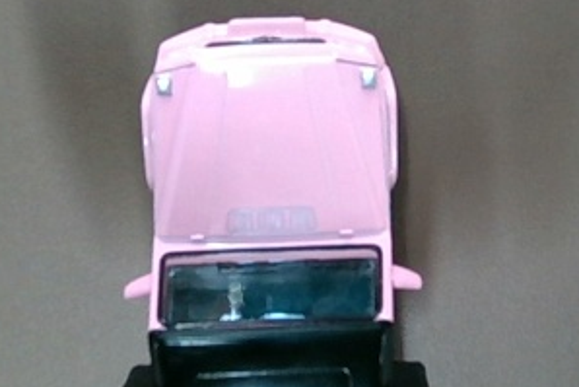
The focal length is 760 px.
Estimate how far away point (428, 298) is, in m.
0.178
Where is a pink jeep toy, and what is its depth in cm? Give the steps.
Position in the image: (271, 111)
Opposite edges: (147, 176), (396, 166)
Size in the image = sqrt((396 - 147)^2 + (176 - 166)^2) = 249 px
Real size ≈ 4.8 cm
Distance from the camera = focal length * real size / size in the image = 760 * 4.8 / 249 = 14.7 cm
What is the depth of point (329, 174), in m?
0.142
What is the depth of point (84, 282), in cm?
17.7
